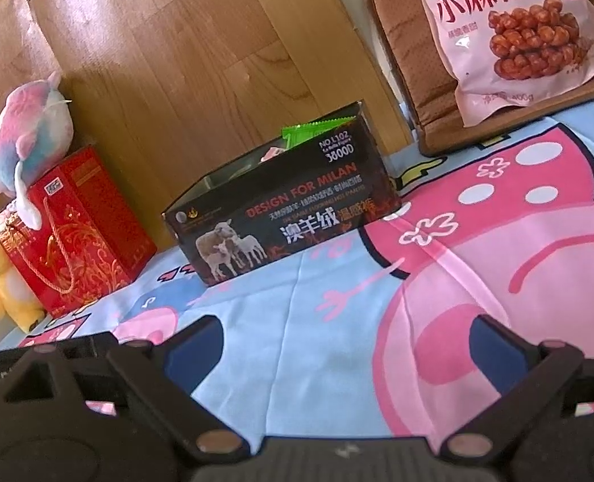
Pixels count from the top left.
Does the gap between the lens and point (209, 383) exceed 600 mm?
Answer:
nope
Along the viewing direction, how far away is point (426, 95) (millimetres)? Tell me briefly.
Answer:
Measured from the camera, point (426, 95) is 486 mm away.
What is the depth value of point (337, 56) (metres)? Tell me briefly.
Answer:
In this image, the depth of point (337, 56) is roughly 0.487 m.
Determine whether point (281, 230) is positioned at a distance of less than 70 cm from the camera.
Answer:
yep
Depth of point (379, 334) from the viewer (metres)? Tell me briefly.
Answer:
Point (379, 334) has a depth from the camera of 0.222 m.
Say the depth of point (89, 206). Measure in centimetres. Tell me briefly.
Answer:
From the viewpoint of this photo, point (89, 206) is 53.2 cm away.
